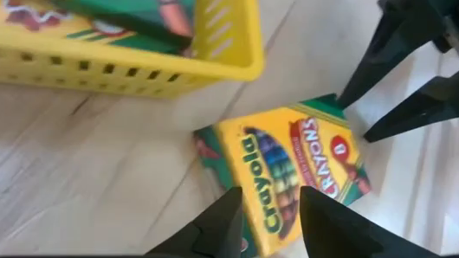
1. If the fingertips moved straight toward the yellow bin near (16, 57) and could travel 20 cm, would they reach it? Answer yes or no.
Yes.
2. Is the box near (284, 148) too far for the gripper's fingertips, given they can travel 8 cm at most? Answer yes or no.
No.
